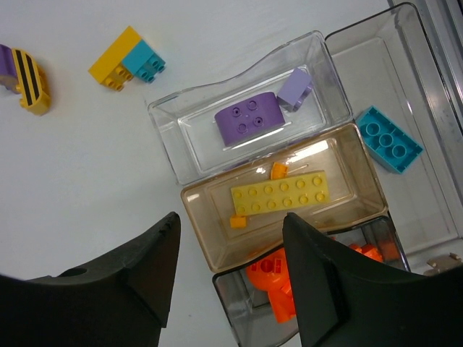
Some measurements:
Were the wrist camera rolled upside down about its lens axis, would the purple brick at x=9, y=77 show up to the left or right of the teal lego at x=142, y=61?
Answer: right
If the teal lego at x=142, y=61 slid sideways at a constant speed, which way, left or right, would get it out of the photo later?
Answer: right
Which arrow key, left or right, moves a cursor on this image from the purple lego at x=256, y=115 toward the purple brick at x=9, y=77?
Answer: left
